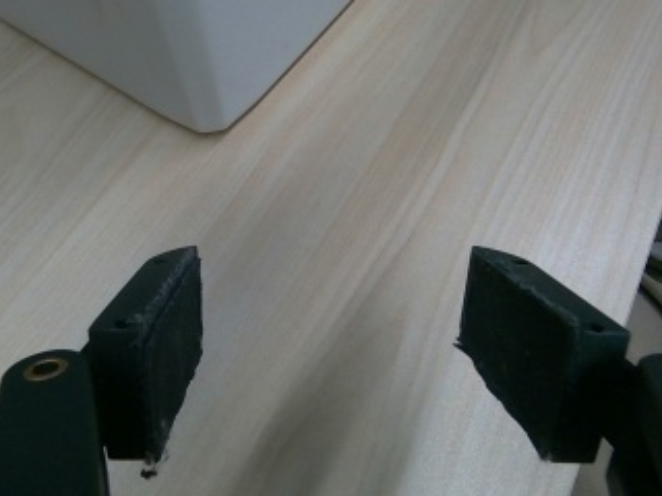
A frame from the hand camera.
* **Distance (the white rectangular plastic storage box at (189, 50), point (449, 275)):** 12 cm
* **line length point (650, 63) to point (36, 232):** 27 cm
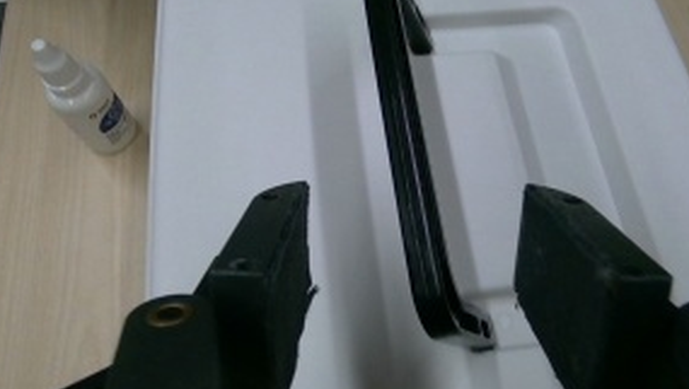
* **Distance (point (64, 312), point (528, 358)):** 25 cm
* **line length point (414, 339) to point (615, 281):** 8 cm
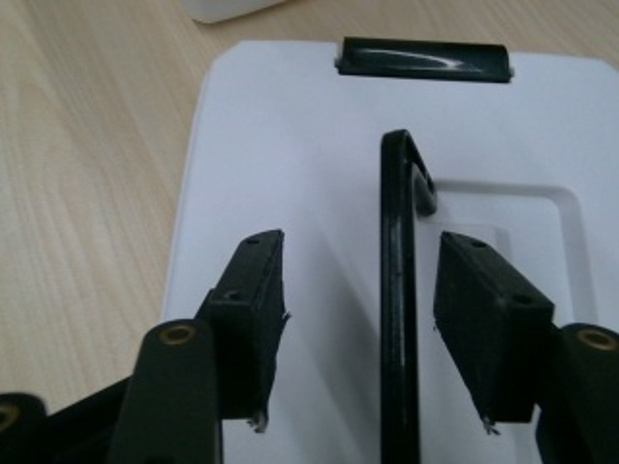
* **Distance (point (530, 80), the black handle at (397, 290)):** 12 cm
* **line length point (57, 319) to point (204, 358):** 13 cm
